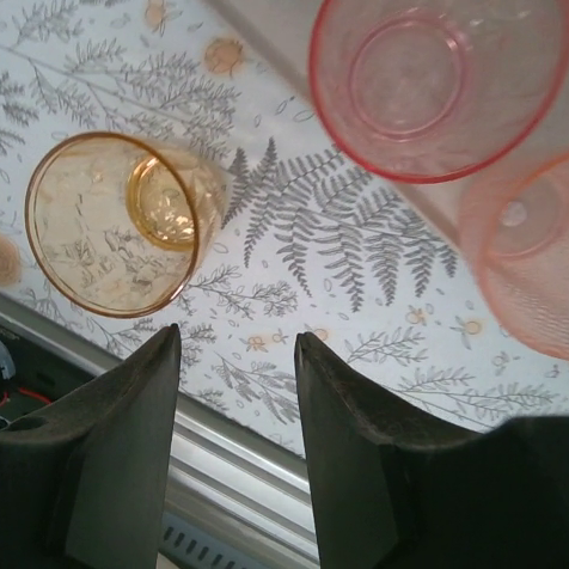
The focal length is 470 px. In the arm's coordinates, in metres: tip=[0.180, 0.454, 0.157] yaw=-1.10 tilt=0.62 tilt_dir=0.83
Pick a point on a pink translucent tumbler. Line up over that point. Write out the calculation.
Pink translucent tumbler: at (429, 85)
Going straight down, the gripper lands at: (298, 245)
Gap right in the picture ≈ 0.065 m
Gap up in the picture ≈ 0.088 m
Picture right, in the arm's axes = (cos(yaw), sin(yaw)) = (cos(-1.10), sin(-1.10)) = (0.454, -0.891)
Picture up, in the arm's axes = (-sin(yaw), cos(yaw)) = (0.891, 0.454)
Move = gap right * picture right + gap up * picture up = 0.065 * (0.454, -0.891) + 0.088 * (0.891, 0.454) = (0.108, -0.018) m
Target = tip + move = (0.180, 0.454) + (0.108, -0.018) = (0.288, 0.436) m
Length of the move = sqrt(0.108^2 + (-0.018)^2) = 0.109 m
Lined up to begin with (within 0.02 m)? 0.109 >= 0.02, so no
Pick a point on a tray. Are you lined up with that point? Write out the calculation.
Tray: at (276, 24)
Going straight down, the gripper lands at: (298, 245)
Gap right in the picture ≈ -0.014 m
Gap up in the picture ≈ 0.120 m
Picture right, in the arm's axes = (cos(yaw), sin(yaw)) = (cos(-1.10), sin(-1.10)) = (0.454, -0.891)
Picture up, in the arm's axes = (-sin(yaw), cos(yaw)) = (0.891, 0.454)
Move = gap right * picture right + gap up * picture up = -0.014 * (0.454, -0.891) + 0.120 * (0.891, 0.454) = (0.101, 0.067) m
Target = tip + move = (0.180, 0.454) + (0.101, 0.067) = (0.281, 0.521) m
Length of the move = sqrt(0.101^2 + 0.067^2) = 0.121 m
Lined up (within 0.02 m)? 0.121 >= 0.02, so no
